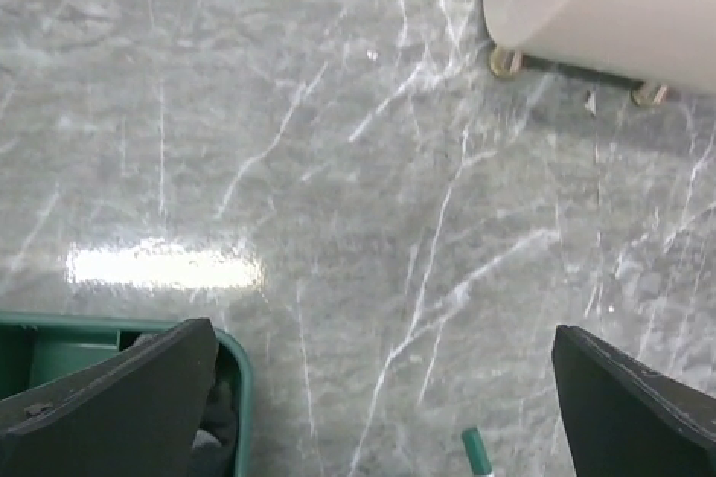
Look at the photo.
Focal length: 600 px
Input: Determine if the green cap located at [477, 454] is positioned left of the end effector. Yes or no?
Output: No.
Input: fingertips to the green cap located at [477, 454], forward component along the tool axis only, in mm?
Output: 75 millimetres.
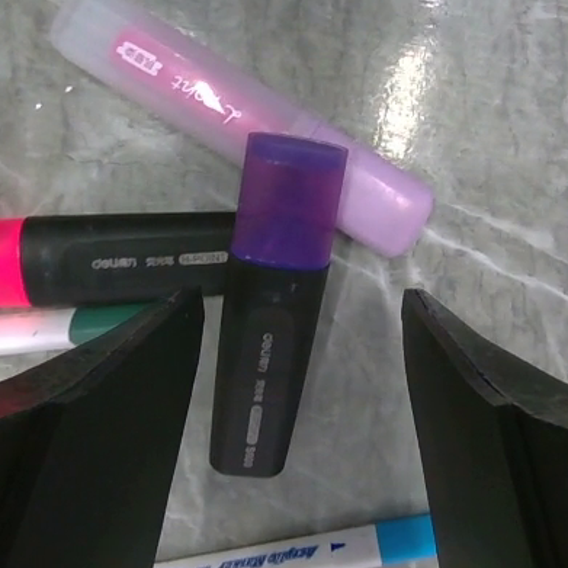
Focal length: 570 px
Input: Determine if the pale lilac pen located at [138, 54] is positioned left of the end effector. Yes or no?
Output: Yes.
Input: fingertips to the pale lilac pen, forward component along the tool axis only, in mm?
Output: 55 millimetres.
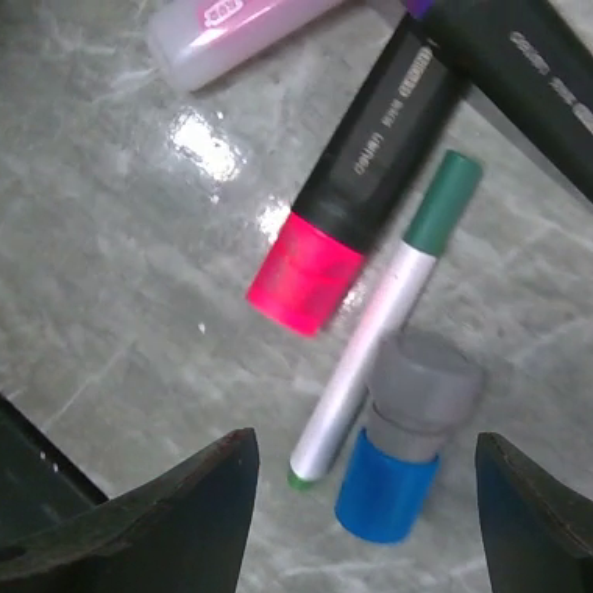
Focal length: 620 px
Input: Determine if the pale lilac pen is positioned left of the end effector. Yes or no?
Output: Yes.
Input: fingertips to the pale lilac pen, forward component along the tool axis only, in mm?
Output: 108 millimetres.
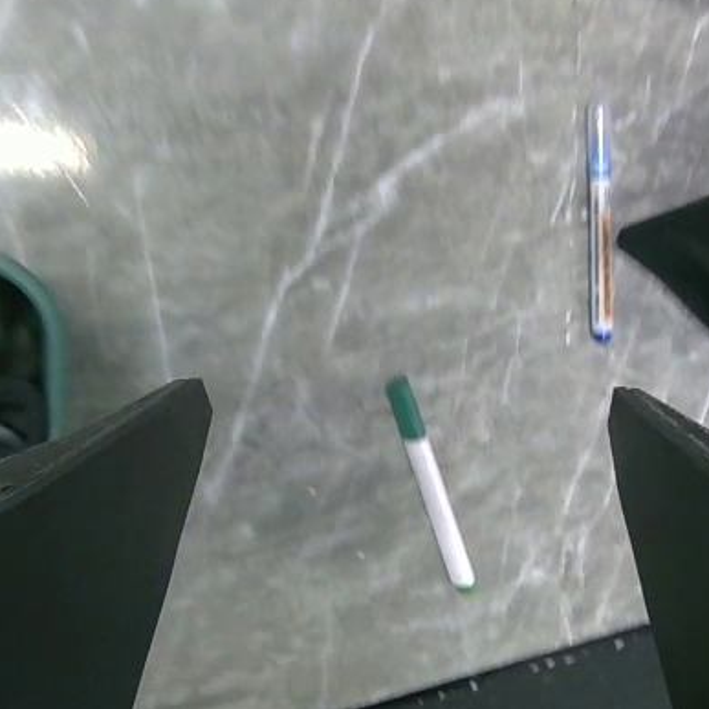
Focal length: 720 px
Input: Determine if the green cap is positioned left of the end effector. Yes or no?
Output: Yes.
Input: fingertips to the green cap, forward component along the tool axis only, in mm?
Output: 116 millimetres.
